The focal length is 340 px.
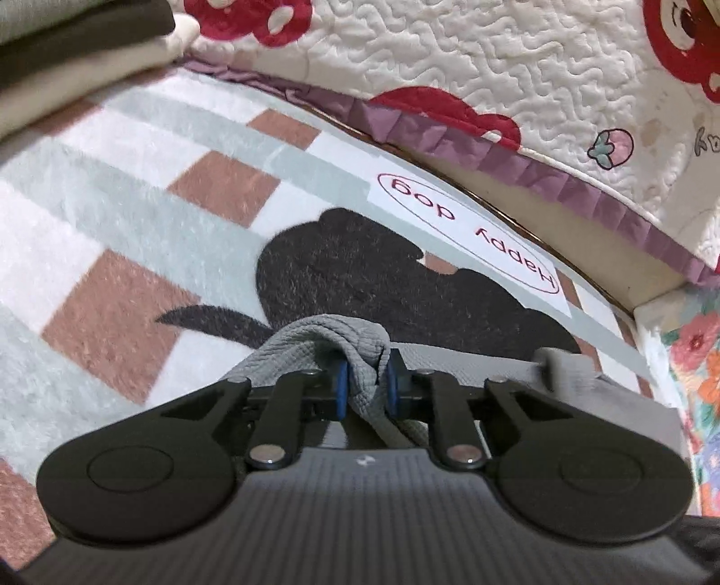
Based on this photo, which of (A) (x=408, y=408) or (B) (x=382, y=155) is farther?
(B) (x=382, y=155)

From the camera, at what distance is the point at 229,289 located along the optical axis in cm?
18.3

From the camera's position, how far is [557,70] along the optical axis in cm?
30.4

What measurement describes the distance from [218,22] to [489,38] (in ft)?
1.139

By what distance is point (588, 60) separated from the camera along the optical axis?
0.924 ft

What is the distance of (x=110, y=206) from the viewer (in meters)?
0.172

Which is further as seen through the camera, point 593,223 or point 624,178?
point 593,223

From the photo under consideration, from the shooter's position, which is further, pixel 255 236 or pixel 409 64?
pixel 409 64

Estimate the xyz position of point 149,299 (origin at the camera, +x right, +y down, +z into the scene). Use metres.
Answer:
(-0.113, 0.011, 0.153)

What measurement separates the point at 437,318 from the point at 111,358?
21.4 centimetres

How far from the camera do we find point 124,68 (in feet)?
0.774

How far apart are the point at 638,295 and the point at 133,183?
77.5 cm

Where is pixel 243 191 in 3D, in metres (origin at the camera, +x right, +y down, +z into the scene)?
(-0.090, -0.065, 0.238)

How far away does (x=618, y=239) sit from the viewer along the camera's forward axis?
423 mm

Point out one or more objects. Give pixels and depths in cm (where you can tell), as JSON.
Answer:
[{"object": "quilted white bedspread", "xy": [495, 67], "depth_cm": 32.3}, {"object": "checked rug", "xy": [134, 216], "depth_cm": 17.8}, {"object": "grey waffle-knit garment", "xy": [324, 341], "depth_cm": 14.7}, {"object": "floral fabric", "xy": [693, 368]}]

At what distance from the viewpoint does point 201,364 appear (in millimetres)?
148

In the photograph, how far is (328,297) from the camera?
213 mm

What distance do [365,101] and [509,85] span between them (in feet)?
0.593
